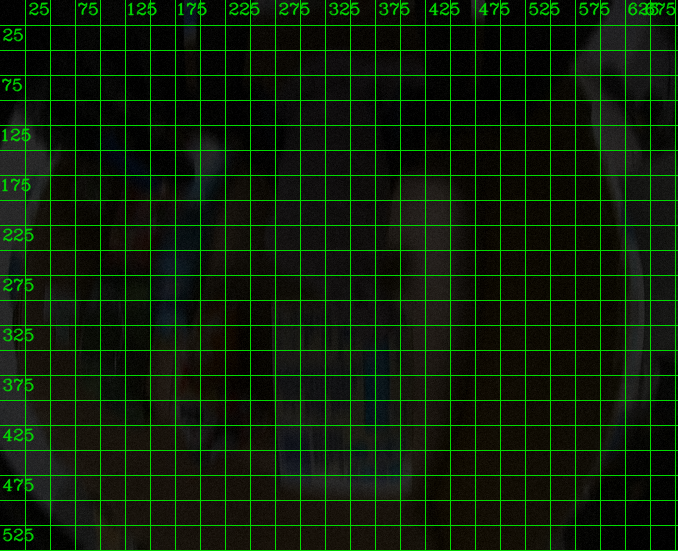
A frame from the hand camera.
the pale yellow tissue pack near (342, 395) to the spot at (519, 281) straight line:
8.7 centimeters.
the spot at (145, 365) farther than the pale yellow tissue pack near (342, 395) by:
6.6 centimeters.
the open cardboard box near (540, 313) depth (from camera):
7.3 centimeters.
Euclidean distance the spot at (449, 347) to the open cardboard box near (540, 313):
6.6 centimeters.
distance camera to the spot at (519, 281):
9.3 centimeters.
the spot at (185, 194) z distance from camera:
15.6 centimeters.
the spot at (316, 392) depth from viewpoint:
9.7 centimeters.
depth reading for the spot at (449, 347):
13.3 centimeters.
